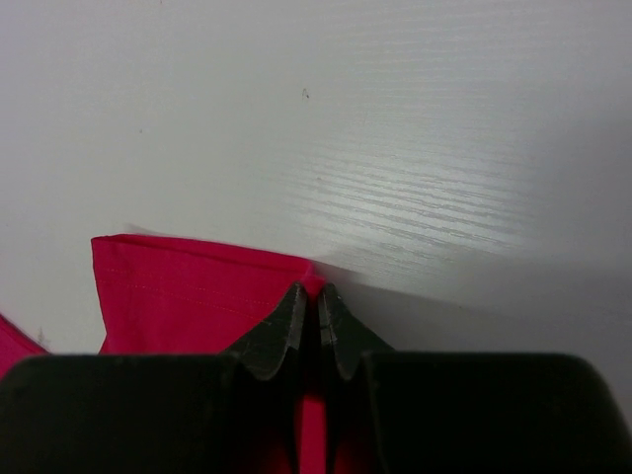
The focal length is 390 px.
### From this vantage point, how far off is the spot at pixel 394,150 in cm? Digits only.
13.3

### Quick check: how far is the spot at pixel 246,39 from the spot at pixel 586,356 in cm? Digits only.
16.5

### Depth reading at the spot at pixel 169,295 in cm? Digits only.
18.2

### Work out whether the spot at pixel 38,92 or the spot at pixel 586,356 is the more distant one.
spot at pixel 38,92

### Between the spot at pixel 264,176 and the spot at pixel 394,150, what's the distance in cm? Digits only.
5.5

